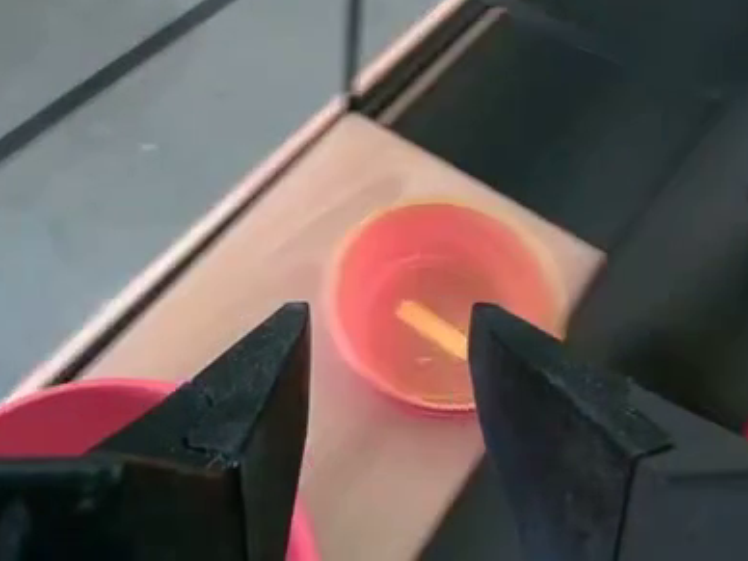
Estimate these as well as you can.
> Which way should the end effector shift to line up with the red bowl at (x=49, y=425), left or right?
Left
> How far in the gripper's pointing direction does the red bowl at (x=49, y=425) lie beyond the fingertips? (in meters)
Approx. 0.087 metres
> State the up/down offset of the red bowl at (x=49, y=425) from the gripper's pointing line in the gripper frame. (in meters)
Down: 0.090 metres
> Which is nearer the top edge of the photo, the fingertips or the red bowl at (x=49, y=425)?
The fingertips
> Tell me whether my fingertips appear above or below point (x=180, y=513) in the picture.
Above
